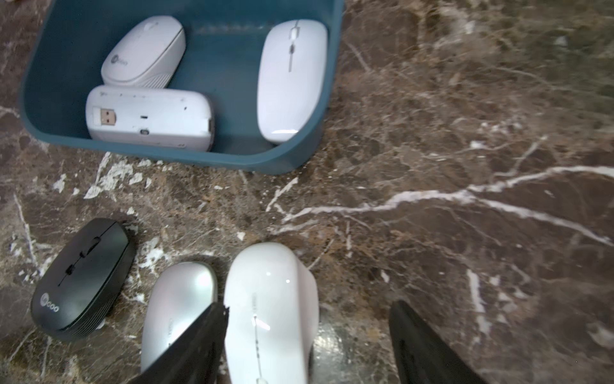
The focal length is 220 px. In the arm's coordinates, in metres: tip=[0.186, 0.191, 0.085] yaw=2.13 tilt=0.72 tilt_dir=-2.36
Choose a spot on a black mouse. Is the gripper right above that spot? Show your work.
Black mouse: at (82, 282)
Going straight down, the gripper lands at: (324, 286)
Gap right in the picture ≈ -0.195 m
Gap up in the picture ≈ 0.000 m
Picture right, in the arm's axes = (cos(yaw), sin(yaw)) = (cos(2.13), sin(2.13)) = (-0.531, 0.848)
Picture up, in the arm's axes = (-sin(yaw), cos(yaw)) = (-0.848, -0.531)
Move = gap right · picture right + gap up · picture up = -0.195 · (-0.531, 0.848) + 0.000 · (-0.848, -0.531) = (0.104, -0.165) m
Goal = tip + move = (0.186, 0.191) + (0.104, -0.165) = (0.290, 0.026) m
Length of the move = √(0.104² + (-0.165)²) = 0.195 m
Lined up (within 0.02 m)? 0.195 ≥ 0.02, so no
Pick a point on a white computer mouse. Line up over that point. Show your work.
White computer mouse: at (271, 290)
Going straight down, the gripper lands at: (324, 286)
Gap right in the picture ≈ -0.034 m
Gap up in the picture ≈ 0.001 m
Picture right, in the arm's axes = (cos(yaw), sin(yaw)) = (cos(2.13), sin(2.13)) = (-0.531, 0.848)
Picture up, in the arm's axes = (-sin(yaw), cos(yaw)) = (-0.848, -0.531)
Move = gap right · picture right + gap up · picture up = -0.034 · (-0.531, 0.848) + 0.001 · (-0.848, -0.531) = (0.017, -0.029) m
Goal = tip + move = (0.186, 0.191) + (0.017, -0.029) = (0.203, 0.162) m
Length of the move = √(0.017² + (-0.029)²) = 0.034 m
Lined up to begin with (within 0.02 m)? 0.034 ≥ 0.02, so no
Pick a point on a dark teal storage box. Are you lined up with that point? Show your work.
Dark teal storage box: at (227, 27)
Going straight down, the gripper lands at: (324, 286)
Gap right in the picture ≈ -0.097 m
Gap up in the picture ≈ 0.234 m
Picture right, in the arm's axes = (cos(yaw), sin(yaw)) = (cos(2.13), sin(2.13)) = (-0.531, 0.848)
Picture up, in the arm's axes = (-sin(yaw), cos(yaw)) = (-0.848, -0.531)
Move = gap right · picture right + gap up · picture up = -0.097 · (-0.531, 0.848) + 0.234 · (-0.848, -0.531) = (-0.147, -0.207) m
Goal = tip + move = (0.186, 0.191) + (-0.147, -0.207) = (0.039, -0.016) m
Length of the move = √((-0.147)² + (-0.207)²) = 0.254 m
Lined up (within 0.02 m)? 0.254 ≥ 0.02, so no
